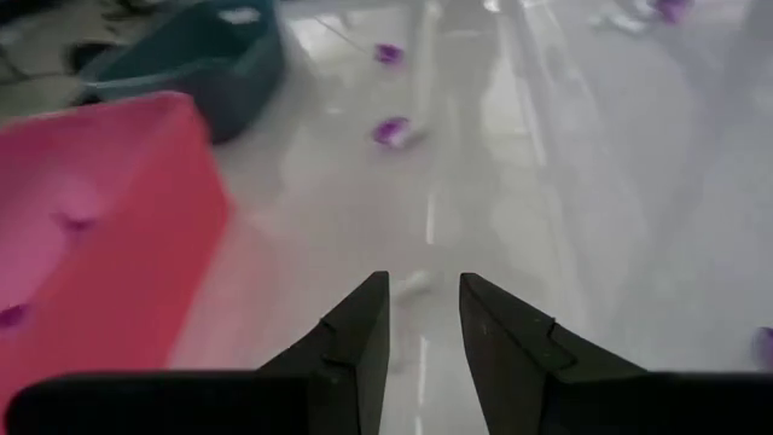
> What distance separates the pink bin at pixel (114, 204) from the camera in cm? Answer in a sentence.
From the lens, the pink bin at pixel (114, 204) is about 14.4 cm away.
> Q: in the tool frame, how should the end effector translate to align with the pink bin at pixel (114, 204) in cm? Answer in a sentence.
The gripper is lined up with the pink bin at pixel (114, 204) once it moves 11.3 cm to the left and 1.2 cm up.
